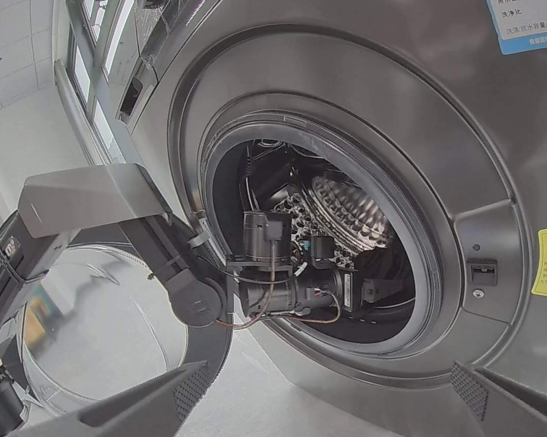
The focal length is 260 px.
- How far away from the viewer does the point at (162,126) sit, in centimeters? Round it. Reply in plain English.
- In this image, the depth of the point at (162,126) is roughly 34 centimeters.
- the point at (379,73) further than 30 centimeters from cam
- No.
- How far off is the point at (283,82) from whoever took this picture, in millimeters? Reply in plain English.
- Along the camera's viewing axis, the point at (283,82) is 185 millimeters out.
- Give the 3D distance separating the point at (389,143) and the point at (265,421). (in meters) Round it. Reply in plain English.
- As the crow flies, the point at (389,143) to the point at (265,421) is 0.73 meters.
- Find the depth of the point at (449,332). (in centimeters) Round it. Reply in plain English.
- The camera sees the point at (449,332) at a depth of 19 centimeters.
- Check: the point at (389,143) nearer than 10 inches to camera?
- Yes.
